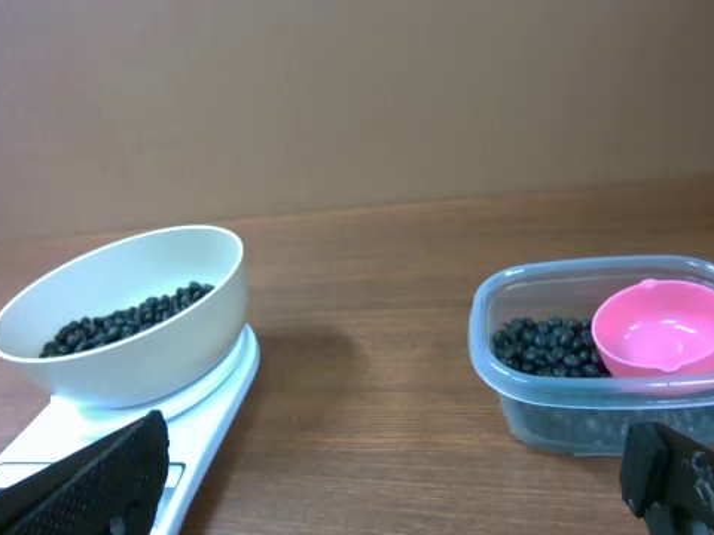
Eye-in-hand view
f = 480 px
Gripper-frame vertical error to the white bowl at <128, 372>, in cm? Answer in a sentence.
In gripper coordinates, the vertical correction needed to align with the white bowl at <128, 372> is 10 centimetres down.
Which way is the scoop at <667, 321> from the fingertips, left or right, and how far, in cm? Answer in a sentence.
The arm's lateral step to align the jaws with the scoop at <667, 321> is 16 centimetres to the right.
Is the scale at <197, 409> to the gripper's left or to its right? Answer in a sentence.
Measured against the claw, the scale at <197, 409> lies left.
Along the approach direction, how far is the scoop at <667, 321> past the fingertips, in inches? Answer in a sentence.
To be level with the scoop at <667, 321>, the gripper must still advance 7 inches.
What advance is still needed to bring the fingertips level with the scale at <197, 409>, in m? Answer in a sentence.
Depth-wise, along the approach, the scale at <197, 409> lies in front of the fingers by 0.19 metres.
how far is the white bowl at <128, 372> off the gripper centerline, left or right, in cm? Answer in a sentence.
The lateral offset of the white bowl at <128, 372> from the gripper fingertips is 16 centimetres to the left.
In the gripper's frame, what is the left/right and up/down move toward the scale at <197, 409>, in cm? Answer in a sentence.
Aligning the claw with the scale at <197, 409> in the gripper's frame takes 14 centimetres to the left and 15 centimetres down.
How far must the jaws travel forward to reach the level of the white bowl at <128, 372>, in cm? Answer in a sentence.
Along where the gripper points, the separation between its tips and the white bowl at <128, 372> is 16 centimetres.
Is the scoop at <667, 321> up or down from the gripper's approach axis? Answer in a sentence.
In the end effector's frame, pointing straight at the scoop at <667, 321> requires the gripper to move down.
